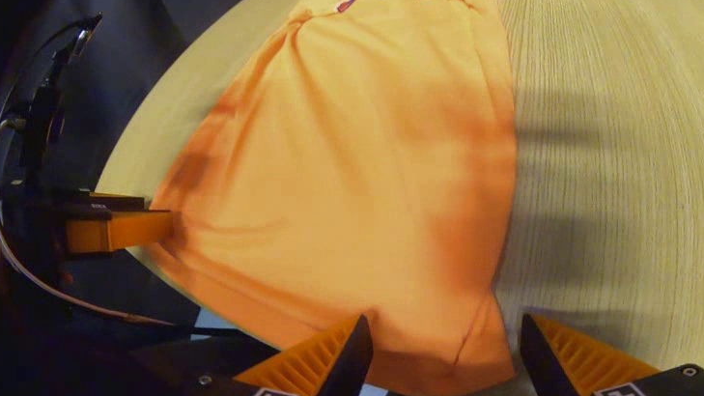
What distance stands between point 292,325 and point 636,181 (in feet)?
0.685

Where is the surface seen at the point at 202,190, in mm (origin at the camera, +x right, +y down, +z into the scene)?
(-126, -6, 238)

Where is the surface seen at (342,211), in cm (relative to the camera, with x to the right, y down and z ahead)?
(-0.6, 0.8, 17.5)

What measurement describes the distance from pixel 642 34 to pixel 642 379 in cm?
30.7

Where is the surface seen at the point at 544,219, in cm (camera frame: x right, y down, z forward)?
(9.2, 1.2, 12.9)

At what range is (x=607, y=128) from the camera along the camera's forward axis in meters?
0.132

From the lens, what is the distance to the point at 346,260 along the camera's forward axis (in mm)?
161

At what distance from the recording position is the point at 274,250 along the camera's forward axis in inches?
7.21

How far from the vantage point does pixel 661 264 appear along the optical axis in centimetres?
8.9

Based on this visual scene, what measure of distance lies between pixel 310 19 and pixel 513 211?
33.8cm

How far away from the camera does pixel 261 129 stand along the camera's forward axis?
237mm

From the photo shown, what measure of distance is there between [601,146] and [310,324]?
19.7cm

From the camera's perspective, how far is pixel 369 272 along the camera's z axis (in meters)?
0.153

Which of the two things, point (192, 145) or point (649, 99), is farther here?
point (192, 145)

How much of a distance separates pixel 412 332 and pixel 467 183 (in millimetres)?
89

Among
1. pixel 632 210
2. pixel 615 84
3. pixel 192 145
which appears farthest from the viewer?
pixel 192 145

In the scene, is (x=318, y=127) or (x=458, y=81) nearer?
(x=458, y=81)

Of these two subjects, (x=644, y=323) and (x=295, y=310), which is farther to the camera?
(x=295, y=310)

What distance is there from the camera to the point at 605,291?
0.329 ft

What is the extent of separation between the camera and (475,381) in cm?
11.1

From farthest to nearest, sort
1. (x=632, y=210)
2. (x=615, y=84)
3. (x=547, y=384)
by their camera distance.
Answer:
1. (x=615, y=84)
2. (x=632, y=210)
3. (x=547, y=384)

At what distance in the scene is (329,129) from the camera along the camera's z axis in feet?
0.672

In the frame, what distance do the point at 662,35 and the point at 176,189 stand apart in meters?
0.482
